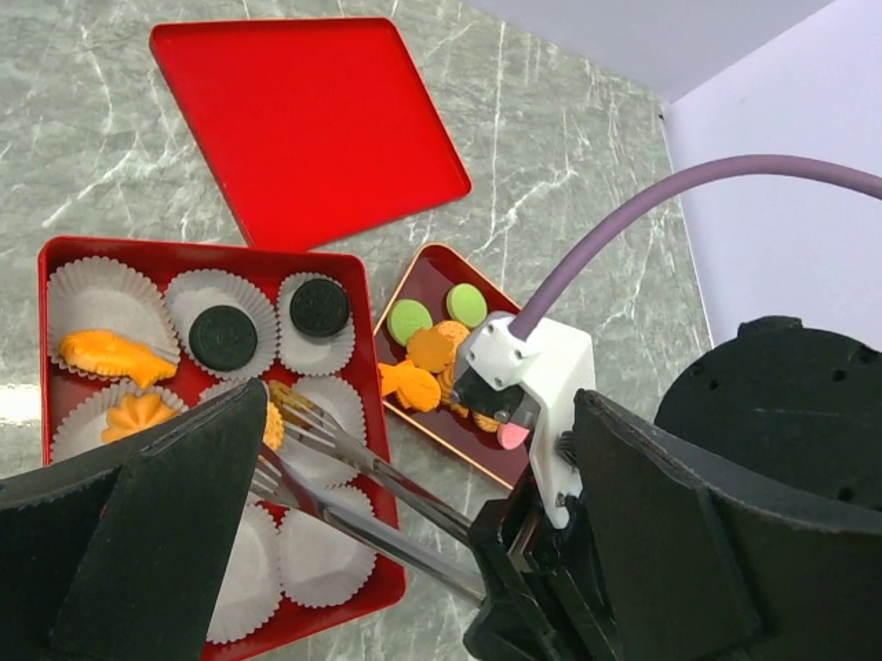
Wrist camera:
Prompt: The orange cookie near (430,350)'s position minus the fingertip position, in camera axes x right, y up, z forward, units of centimeters: what is it?
Response: (-0.1, 0.4, 31.6)

